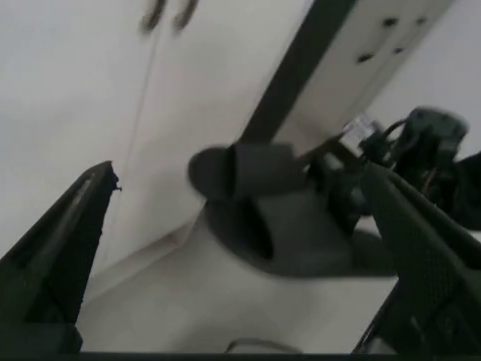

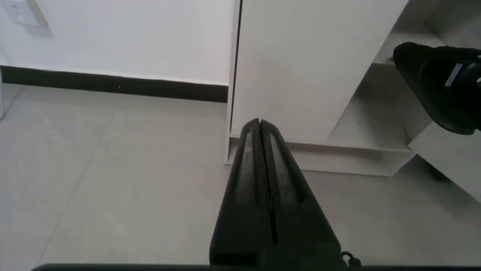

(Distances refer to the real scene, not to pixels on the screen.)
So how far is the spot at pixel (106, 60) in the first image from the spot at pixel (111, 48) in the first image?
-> 7 mm.
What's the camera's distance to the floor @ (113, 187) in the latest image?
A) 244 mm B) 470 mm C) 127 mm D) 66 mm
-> B)
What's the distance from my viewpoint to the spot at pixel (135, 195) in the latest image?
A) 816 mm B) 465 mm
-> B)
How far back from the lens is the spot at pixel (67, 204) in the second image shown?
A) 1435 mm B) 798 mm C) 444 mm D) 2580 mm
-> C)
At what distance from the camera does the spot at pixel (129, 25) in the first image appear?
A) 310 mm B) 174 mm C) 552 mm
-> B)
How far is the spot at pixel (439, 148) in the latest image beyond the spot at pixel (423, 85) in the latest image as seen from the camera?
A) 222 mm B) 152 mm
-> B)
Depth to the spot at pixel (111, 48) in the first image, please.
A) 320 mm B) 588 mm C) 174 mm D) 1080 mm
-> C)
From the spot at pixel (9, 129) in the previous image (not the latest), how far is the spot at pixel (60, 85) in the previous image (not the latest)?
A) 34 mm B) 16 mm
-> A)
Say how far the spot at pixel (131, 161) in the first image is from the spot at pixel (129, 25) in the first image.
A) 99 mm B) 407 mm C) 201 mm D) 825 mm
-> A)
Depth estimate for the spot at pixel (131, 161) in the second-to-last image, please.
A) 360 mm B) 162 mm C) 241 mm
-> C)
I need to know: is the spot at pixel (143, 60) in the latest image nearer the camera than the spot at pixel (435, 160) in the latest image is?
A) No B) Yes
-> A)
